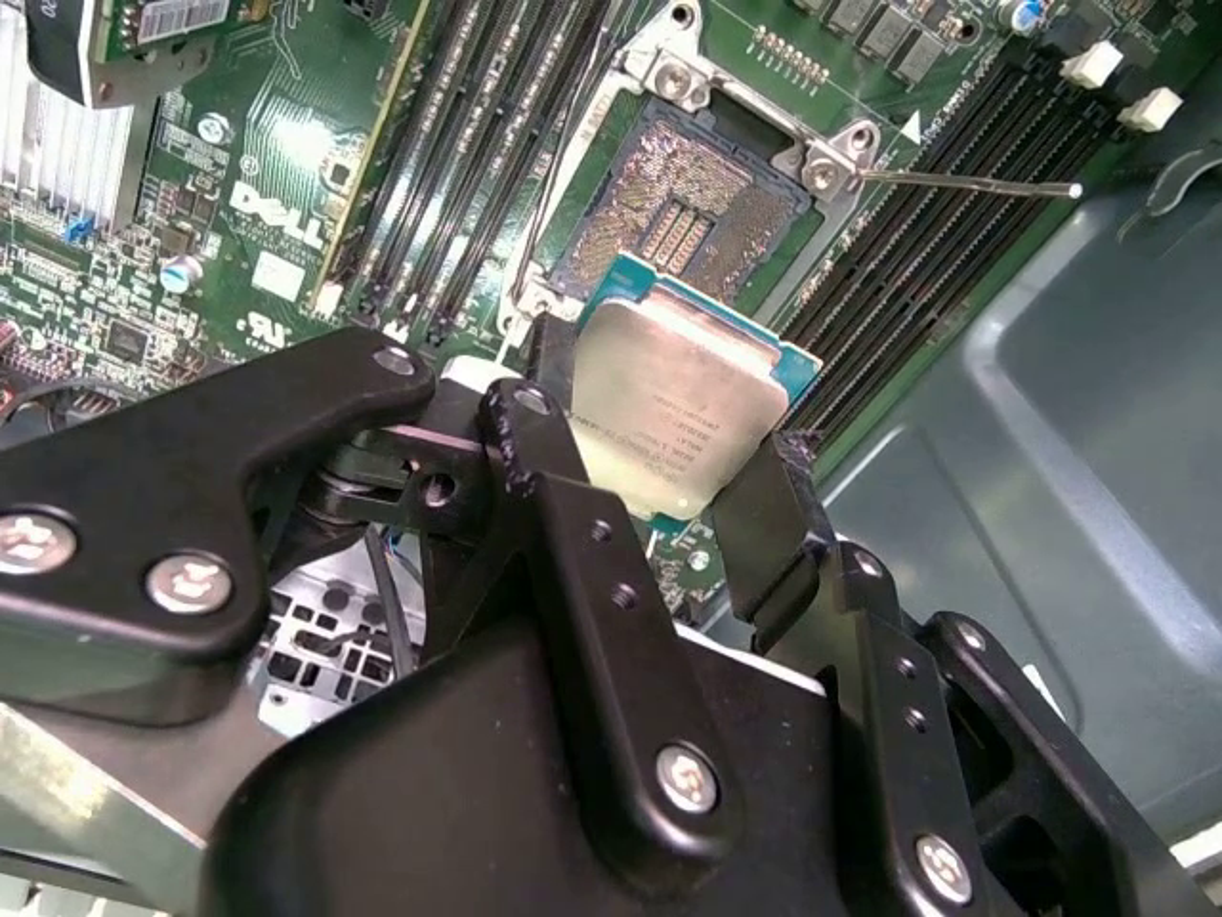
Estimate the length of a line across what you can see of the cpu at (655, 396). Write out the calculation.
True span ≈ 4.2 cm
Edge pixels: (574, 350), (755, 452)
Span in the image = √((755 − 574)² + (452 − 350)²) = 208 px
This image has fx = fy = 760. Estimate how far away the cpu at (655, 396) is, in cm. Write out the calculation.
Distance = focal length × true span / span in the image = 760 × 4.2 / 208 = 15.3 cm
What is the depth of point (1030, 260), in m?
0.215
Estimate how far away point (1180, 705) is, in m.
0.133
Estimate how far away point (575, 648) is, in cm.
7.0
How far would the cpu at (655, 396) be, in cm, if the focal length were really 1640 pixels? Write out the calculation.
Distance = focal length × true span / span in the image = 1640 × 4.2 / 208 = 33.1 cm
